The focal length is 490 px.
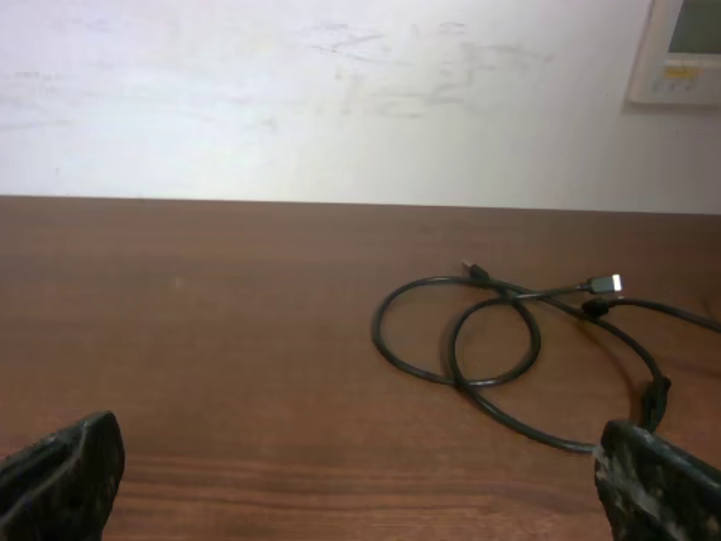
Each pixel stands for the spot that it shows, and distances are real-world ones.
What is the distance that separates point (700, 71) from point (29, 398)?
2.336 ft

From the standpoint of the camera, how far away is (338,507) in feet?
0.871

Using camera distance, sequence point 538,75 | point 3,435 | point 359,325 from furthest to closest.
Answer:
point 538,75 → point 359,325 → point 3,435

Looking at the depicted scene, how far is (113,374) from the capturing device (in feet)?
1.140

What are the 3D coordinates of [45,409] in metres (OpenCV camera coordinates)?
(-0.206, 0.091, 0.318)

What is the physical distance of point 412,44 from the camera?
533 mm

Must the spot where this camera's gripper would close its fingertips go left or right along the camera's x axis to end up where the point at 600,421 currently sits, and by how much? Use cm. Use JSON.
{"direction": "right", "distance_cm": 16.0}

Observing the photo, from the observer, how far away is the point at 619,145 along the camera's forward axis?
59.1 cm

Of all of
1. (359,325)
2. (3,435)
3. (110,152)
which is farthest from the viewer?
(110,152)

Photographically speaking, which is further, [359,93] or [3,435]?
[359,93]

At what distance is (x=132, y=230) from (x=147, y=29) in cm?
21.8

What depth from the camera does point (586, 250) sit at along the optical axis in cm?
54.1

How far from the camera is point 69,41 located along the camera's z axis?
52.6cm

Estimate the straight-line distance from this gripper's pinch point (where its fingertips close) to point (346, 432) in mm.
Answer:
227

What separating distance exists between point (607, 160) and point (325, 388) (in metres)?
0.475

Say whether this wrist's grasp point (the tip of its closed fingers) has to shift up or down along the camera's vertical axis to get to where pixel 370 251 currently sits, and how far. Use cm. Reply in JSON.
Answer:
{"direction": "up", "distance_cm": 5.4}

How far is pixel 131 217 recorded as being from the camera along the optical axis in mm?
574

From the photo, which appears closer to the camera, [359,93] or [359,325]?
[359,325]

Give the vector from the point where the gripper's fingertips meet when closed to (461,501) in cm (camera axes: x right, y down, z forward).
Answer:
(5.6, 9.4, 17.5)

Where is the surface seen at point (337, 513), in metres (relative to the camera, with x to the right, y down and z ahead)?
(-0.013, 0.131, 0.263)

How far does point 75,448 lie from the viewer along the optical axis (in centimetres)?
7.9

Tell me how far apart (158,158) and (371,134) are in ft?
0.858

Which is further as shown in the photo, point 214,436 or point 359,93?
point 359,93

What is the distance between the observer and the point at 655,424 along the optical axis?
1.030ft

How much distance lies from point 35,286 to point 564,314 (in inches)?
18.77

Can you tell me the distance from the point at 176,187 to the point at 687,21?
0.611 m

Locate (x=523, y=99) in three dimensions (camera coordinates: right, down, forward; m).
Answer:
(0.190, -0.199, 0.564)
